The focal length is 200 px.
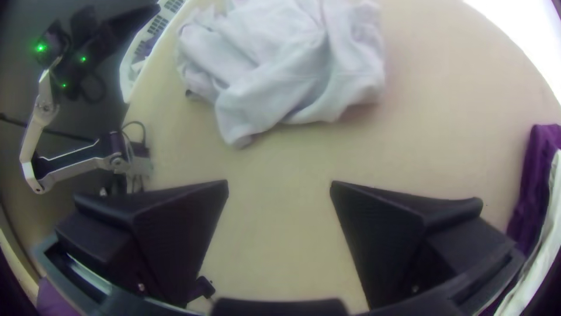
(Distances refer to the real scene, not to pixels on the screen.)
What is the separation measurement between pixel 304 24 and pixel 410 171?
25.7cm

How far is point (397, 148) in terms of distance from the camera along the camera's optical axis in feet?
0.719

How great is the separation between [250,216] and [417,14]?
41.8 centimetres

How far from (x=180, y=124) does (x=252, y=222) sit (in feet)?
0.840

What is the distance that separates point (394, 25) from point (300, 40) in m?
0.150

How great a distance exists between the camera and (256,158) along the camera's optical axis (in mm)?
302

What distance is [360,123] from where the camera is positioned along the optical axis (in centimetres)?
24.4

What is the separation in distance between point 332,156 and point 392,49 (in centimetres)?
17.6

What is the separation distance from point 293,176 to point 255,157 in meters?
0.066

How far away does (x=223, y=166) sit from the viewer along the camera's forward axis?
32.7cm

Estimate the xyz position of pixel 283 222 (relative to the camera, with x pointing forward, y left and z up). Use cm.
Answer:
(26.8, -0.4, -12.7)

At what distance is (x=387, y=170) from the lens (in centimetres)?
22.2

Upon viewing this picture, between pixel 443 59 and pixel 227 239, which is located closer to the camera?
pixel 443 59

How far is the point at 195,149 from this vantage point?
0.363 meters

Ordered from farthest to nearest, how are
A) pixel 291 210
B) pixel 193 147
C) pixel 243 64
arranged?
pixel 193 147, pixel 243 64, pixel 291 210

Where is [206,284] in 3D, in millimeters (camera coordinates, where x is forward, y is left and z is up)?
(306, 153, -308)

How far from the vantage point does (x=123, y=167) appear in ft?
1.205

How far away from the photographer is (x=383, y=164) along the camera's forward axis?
0.738ft

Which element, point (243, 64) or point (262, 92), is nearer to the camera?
point (262, 92)

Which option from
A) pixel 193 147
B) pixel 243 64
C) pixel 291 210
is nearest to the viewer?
pixel 291 210

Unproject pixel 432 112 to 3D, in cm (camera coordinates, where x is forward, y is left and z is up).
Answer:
(20.4, -19.4, 2.8)

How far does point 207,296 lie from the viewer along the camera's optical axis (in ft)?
0.989
